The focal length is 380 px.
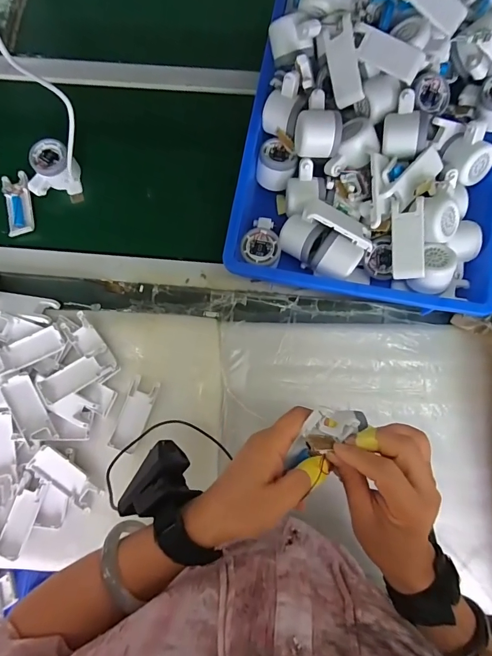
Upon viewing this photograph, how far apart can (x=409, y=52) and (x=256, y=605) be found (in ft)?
2.093

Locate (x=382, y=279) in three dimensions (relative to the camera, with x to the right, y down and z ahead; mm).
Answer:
(195, -69, 544)

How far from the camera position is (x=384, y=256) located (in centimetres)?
52.5

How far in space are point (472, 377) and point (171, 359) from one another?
428 mm

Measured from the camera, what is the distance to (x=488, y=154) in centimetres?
52.5

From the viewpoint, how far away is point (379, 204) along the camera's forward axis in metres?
0.506

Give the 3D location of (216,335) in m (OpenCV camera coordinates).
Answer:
(-0.043, 0.011, 0.560)

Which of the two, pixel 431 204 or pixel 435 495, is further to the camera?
pixel 431 204

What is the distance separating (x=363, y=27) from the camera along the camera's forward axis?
1.658 ft

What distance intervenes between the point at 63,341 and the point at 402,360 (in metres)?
0.486

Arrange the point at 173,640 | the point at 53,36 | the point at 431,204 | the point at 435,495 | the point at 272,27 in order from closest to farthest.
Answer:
the point at 173,640, the point at 435,495, the point at 431,204, the point at 272,27, the point at 53,36

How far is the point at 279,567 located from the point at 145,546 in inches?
4.46

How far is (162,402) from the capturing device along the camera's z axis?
1.753 feet

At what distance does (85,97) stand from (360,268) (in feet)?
1.737

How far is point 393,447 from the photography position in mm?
297

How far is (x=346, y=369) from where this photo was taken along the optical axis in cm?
55.3

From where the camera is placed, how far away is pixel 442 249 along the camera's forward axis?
501 mm

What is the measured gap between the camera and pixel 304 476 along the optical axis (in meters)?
0.293

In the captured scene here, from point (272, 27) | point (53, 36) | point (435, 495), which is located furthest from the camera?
point (53, 36)

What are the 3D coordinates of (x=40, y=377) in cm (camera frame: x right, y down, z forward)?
(-28.8, 6.9, 53.5)

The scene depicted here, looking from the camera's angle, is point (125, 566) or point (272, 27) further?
point (272, 27)

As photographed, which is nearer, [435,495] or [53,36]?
[435,495]

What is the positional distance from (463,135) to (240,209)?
32.7cm
